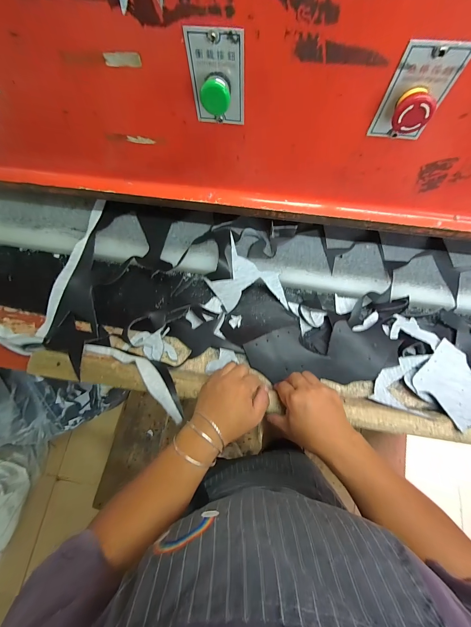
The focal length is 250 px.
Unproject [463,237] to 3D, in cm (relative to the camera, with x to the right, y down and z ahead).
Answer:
(38.2, -12.8, 42.5)

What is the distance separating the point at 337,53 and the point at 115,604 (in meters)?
0.50

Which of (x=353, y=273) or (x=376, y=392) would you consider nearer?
(x=376, y=392)

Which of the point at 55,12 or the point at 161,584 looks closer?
the point at 161,584

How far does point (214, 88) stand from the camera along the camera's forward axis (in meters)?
0.28

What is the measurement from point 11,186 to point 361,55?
595 millimetres

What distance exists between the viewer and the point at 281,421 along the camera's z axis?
36.6 centimetres

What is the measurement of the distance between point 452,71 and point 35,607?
61.9 centimetres

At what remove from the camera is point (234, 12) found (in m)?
0.23

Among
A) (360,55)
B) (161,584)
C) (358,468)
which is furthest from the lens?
(358,468)

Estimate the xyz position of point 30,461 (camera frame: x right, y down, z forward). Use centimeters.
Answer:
(-95.8, 69.2, 118.7)

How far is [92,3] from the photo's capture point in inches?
9.48

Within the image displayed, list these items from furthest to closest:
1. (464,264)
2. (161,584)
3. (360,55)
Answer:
(464,264)
(360,55)
(161,584)

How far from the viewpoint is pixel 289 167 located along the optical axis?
0.38 metres

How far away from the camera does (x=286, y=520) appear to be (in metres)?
0.23

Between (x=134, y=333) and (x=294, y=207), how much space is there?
0.36 m

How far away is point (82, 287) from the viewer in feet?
1.59

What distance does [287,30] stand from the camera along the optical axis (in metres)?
0.24

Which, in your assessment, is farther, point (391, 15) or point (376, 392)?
point (376, 392)

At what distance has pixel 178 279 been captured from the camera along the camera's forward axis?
0.51m

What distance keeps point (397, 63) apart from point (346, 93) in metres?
0.05

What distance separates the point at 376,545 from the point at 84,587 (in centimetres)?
26.9

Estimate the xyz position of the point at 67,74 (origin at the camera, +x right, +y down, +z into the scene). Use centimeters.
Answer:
(-20.2, -28.9, 30.6)
